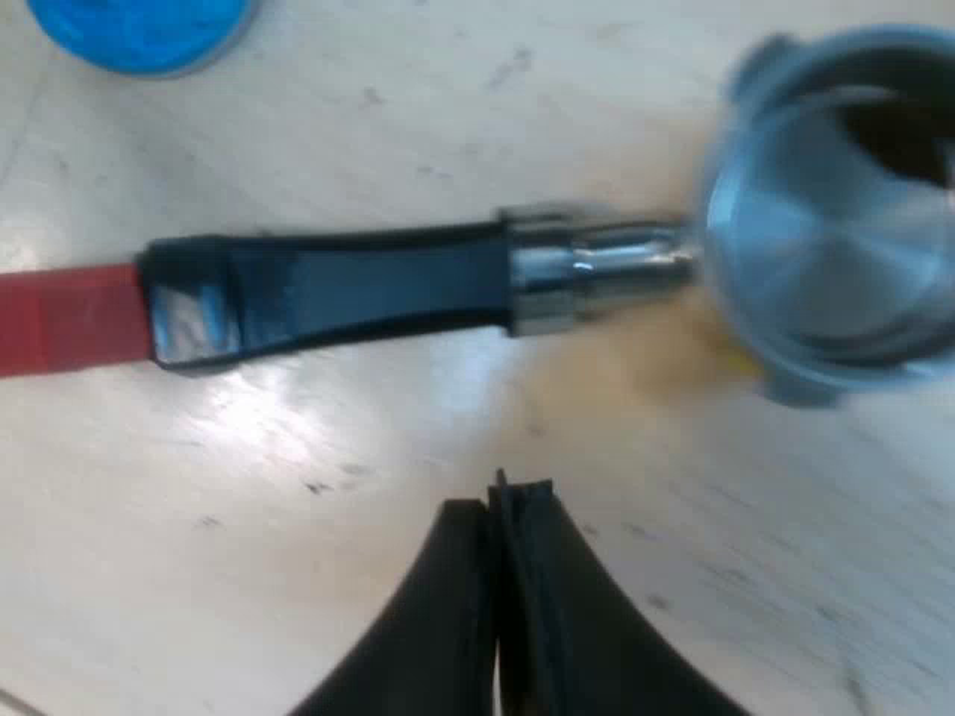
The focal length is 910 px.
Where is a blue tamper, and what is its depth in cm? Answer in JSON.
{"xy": [141, 30], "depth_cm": 18.5}
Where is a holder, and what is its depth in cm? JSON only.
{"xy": [372, 284], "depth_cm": 17.5}
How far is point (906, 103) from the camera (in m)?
0.162
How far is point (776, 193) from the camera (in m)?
0.177
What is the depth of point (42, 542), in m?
0.214
